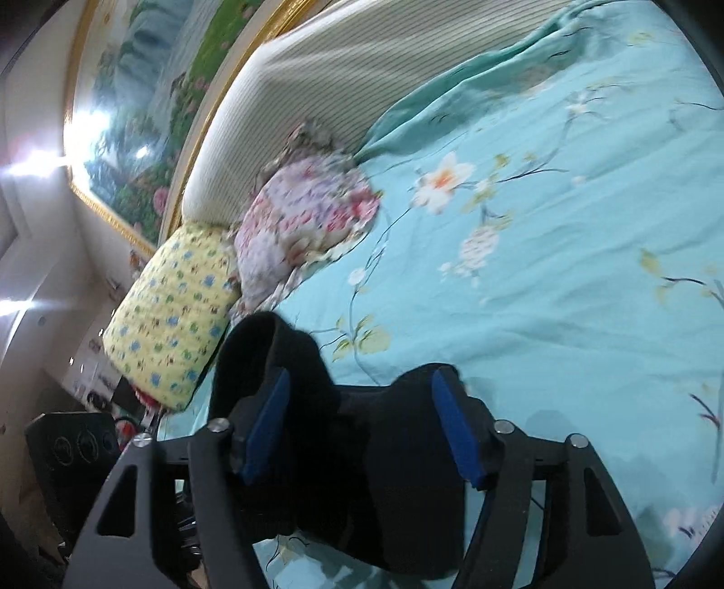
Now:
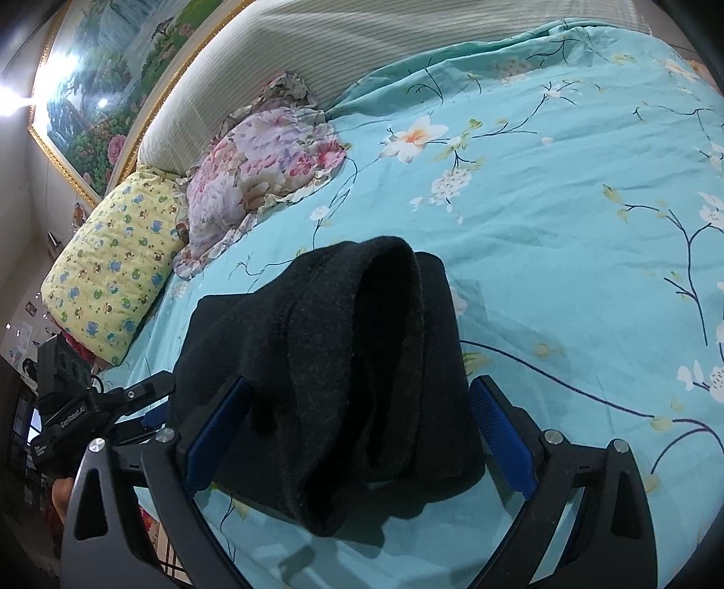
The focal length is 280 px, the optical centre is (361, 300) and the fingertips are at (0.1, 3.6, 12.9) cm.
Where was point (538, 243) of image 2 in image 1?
[566, 343]
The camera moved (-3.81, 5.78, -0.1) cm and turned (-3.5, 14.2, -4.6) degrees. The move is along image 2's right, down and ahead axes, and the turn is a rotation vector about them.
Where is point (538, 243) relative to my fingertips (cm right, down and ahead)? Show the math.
Same point in image 1: (566, 343)
Lens distortion: too large to triangulate
Estimated depth ≈ 15.0 cm
Right of the camera ≈ 11.3 cm
Down from the camera ≈ -3.6 cm
Offset = (right, down, depth) - fingertips = (11.3, -3.6, 15.0) - (0.1, 3.6, 12.9) = (11.2, -7.2, 2.1) cm
Would the fingertips close on that exact spot? no
